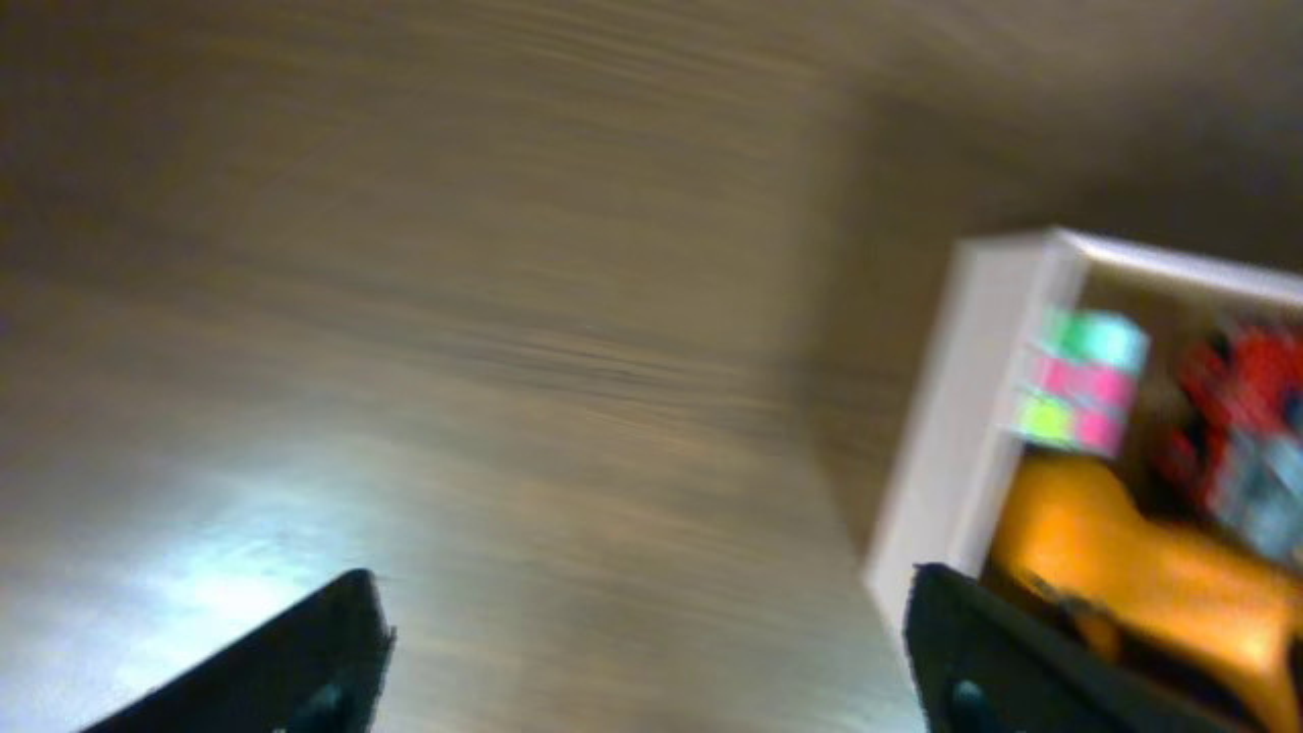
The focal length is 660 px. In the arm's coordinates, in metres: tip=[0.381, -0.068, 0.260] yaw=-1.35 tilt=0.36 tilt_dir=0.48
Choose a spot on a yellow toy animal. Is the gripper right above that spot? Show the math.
Yellow toy animal: at (1169, 587)
Where the gripper would land: (700, 376)
Gap right in the picture ≈ 0.204 m
Gap up in the picture ≈ -0.078 m
Picture right, in the arm's axes = (cos(yaw), sin(yaw)) = (cos(-1.35), sin(-1.35)) = (0.219, -0.976)
Picture up, in the arm's axes = (-sin(yaw), cos(yaw)) = (0.976, 0.219)
Move = gap right × picture right + gap up × picture up = 0.204 × (0.219, -0.976) + (-0.078) × (0.976, 0.219) = (-0.031, -0.216) m
Target = tip + move = (0.381, -0.068) + (-0.031, -0.216) = (0.350, -0.284) m
Distance to move = √((-0.031)² + (-0.216)²) = 0.218 m
Lined up (within 0.02 m)? 0.218 ≥ 0.02, so no
